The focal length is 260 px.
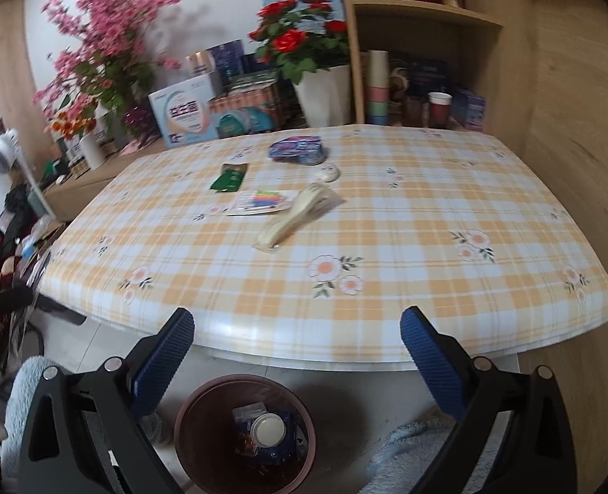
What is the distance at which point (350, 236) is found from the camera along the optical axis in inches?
13.00

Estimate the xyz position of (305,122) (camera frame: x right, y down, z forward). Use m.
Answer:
(0.005, -0.401, 0.767)

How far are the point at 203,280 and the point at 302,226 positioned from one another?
0.152 metres

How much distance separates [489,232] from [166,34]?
1350 millimetres

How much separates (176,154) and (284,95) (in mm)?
395

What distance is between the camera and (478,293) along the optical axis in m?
0.239

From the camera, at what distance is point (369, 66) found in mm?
541

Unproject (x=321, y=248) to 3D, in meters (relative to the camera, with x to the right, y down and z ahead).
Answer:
(0.022, 0.002, 0.322)

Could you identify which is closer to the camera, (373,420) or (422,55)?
(373,420)

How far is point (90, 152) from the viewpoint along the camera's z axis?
0.929m

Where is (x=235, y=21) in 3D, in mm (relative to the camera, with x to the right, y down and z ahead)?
(-266, -887, 701)

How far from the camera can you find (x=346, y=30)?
0.490m

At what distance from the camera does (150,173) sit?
61.8 cm

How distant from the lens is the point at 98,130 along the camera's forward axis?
0.981 meters

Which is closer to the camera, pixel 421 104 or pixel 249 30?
pixel 421 104

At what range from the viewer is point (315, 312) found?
25.8 cm

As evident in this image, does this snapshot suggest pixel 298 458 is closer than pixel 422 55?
Yes

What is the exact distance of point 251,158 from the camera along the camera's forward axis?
0.553m

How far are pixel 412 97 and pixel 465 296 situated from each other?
0.625 metres

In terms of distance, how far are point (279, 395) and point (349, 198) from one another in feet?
1.332

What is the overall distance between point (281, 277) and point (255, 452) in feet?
1.525

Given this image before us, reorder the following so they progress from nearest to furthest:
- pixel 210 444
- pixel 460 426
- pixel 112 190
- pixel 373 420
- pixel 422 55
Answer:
pixel 460 426 < pixel 210 444 < pixel 373 420 < pixel 112 190 < pixel 422 55

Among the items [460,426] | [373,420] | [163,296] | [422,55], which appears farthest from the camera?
[422,55]
